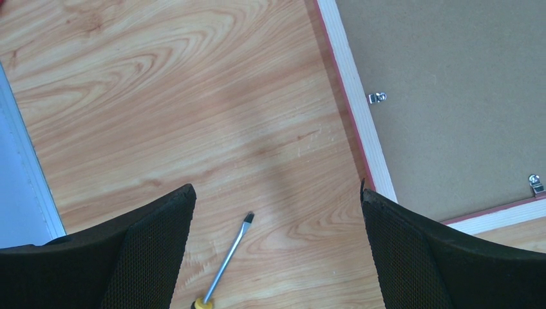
Let me know the depth of the spot at pixel <137, 201>. (in metres)
Answer: 0.278 meters
Which has the larger depth value, the spot at pixel <195, 154> or the spot at pixel <154, 248>?
Answer: the spot at pixel <195, 154>
i need the depth for the spot at pixel <370, 166>
(in metres)
Answer: 0.234 meters
Measured from the camera, is the spot at pixel <178, 192> farther than the spot at pixel <291, 161>?
Answer: no
Could you estimate how far the spot at pixel <224, 102> is from the camera? (in metres)
Answer: 0.263 meters
